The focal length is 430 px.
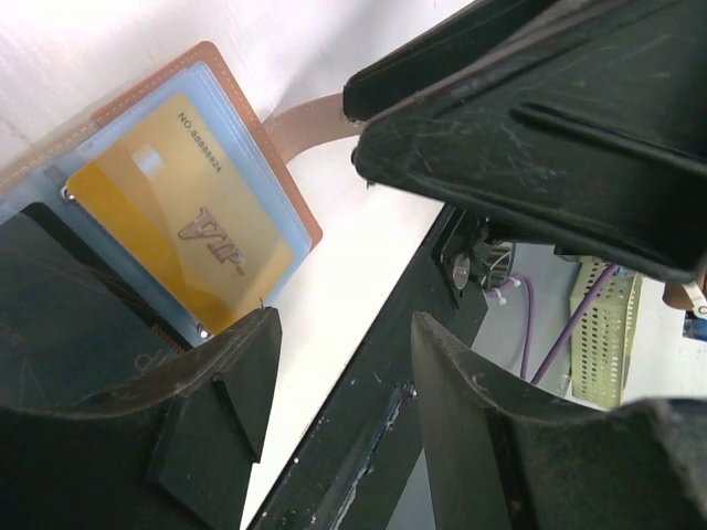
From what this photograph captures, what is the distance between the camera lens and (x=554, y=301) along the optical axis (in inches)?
24.55

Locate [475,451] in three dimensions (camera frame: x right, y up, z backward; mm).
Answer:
(17, -27, -63)

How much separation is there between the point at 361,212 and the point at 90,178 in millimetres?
153

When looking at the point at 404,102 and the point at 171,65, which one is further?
the point at 171,65

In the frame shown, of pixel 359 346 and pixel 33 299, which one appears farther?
pixel 359 346

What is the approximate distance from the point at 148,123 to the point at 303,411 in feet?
0.536

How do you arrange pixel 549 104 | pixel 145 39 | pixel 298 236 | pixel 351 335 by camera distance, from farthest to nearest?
1. pixel 351 335
2. pixel 298 236
3. pixel 145 39
4. pixel 549 104

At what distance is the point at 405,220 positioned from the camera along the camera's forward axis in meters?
0.298

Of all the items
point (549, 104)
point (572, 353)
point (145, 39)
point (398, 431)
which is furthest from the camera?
point (572, 353)

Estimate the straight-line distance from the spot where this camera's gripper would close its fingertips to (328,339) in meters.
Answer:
0.104

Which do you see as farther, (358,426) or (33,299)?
(358,426)

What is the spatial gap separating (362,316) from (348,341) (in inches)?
0.75

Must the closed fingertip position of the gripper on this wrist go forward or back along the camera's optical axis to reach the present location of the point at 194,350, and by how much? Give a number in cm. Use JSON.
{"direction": "back", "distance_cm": 4.8}

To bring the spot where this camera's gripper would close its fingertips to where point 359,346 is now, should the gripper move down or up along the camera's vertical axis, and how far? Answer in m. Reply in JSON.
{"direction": "down", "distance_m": 0.033}

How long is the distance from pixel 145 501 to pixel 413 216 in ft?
0.863

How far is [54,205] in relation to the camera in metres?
0.131

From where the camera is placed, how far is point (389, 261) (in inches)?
11.38

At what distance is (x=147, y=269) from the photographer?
0.498 ft

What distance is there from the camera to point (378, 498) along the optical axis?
0.307 metres

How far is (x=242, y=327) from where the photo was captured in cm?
12.1

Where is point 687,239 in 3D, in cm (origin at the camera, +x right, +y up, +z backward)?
(7.7, 0.7, -10.0)

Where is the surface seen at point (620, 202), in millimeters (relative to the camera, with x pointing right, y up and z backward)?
(63, 16, -102)

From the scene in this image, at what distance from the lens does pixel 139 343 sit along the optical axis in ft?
0.512

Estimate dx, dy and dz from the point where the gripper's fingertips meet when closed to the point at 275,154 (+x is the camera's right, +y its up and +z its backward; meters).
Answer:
(-0.033, 0.069, -0.049)

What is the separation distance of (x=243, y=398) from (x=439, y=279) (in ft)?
0.853

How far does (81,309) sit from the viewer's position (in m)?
0.140

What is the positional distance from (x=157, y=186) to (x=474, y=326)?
324 mm
